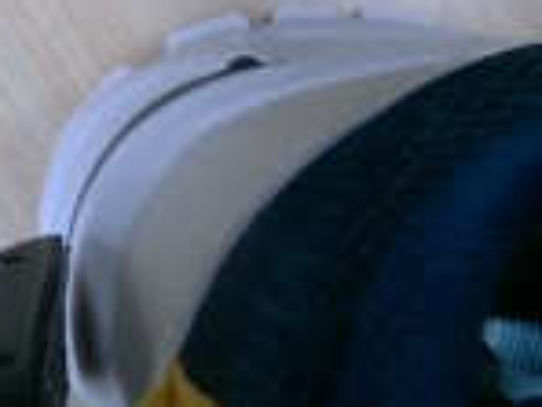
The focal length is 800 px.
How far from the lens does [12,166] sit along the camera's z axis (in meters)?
0.141

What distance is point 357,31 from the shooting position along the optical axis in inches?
5.34

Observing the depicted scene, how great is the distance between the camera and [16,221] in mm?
143

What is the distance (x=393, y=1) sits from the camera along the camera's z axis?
0.140m

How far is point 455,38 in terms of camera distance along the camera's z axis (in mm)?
135

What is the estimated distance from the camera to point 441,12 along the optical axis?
14.1 centimetres

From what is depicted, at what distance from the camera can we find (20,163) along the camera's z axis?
141 mm

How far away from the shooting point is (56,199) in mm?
138
